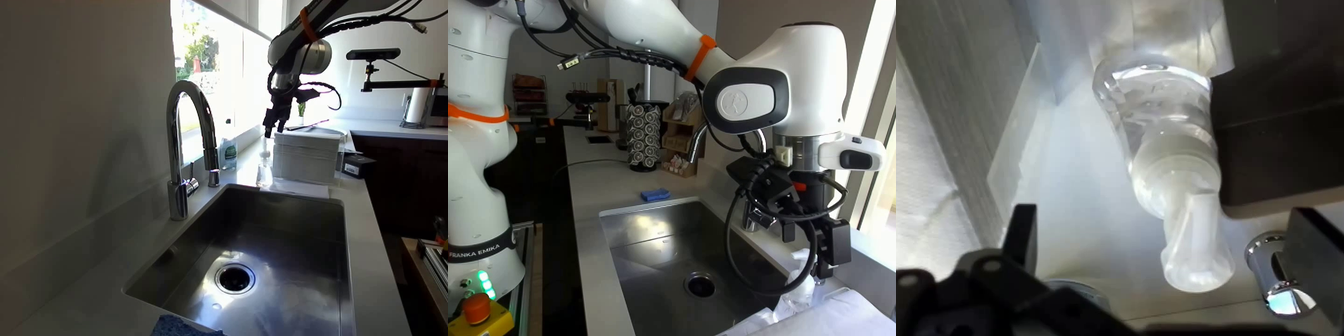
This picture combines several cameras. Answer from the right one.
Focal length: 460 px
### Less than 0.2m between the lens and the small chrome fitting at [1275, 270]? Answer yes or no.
no

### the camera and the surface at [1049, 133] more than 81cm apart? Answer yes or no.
no

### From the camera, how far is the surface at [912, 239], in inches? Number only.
6.4

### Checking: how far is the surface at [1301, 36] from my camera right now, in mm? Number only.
496

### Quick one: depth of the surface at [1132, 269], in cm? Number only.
41.8

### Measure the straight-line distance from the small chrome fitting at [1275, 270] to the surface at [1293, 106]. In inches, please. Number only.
8.7

